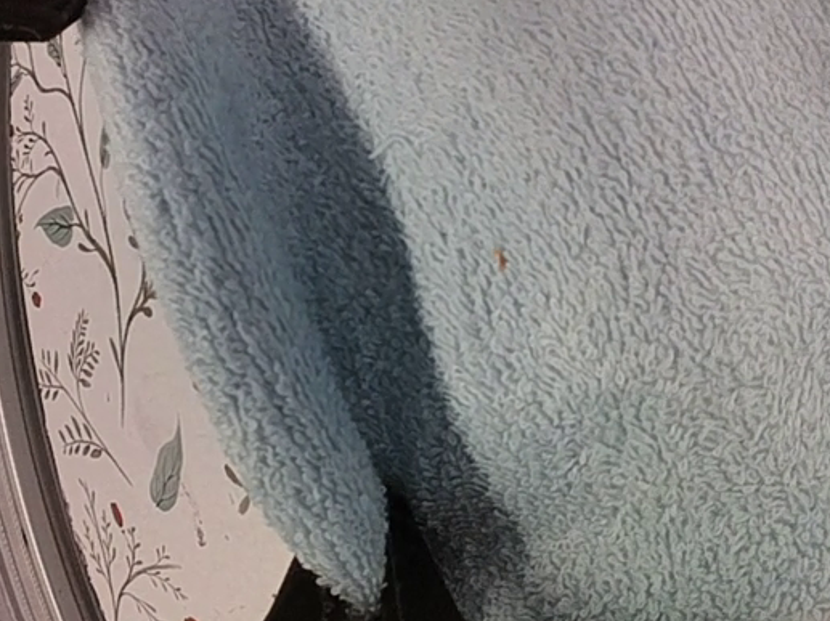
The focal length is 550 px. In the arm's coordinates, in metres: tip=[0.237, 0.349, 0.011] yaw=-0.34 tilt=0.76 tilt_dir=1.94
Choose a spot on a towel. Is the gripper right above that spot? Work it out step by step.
Towel: at (490, 143)
Going straight down, the gripper lands at: (363, 519)
Gap right in the picture ≈ 0.028 m
Gap up in the picture ≈ 0.064 m
Picture right, in the arm's axes = (cos(yaw), sin(yaw)) = (cos(-0.34), sin(-0.34)) = (0.943, -0.333)
Picture up, in the arm's axes = (-sin(yaw), cos(yaw)) = (0.333, 0.943)
Move = gap right × picture right + gap up × picture up = 0.028 × (0.943, -0.333) + 0.064 × (0.333, 0.943) = (0.048, 0.051) m
New position = tip + move = (0.237, 0.349) + (0.048, 0.051) = (0.285, 0.400) m
Distance to move = √(0.048² + 0.051²) = 0.070 m
Lined up (within 0.02 m)? 0.070 ≥ 0.02, so no
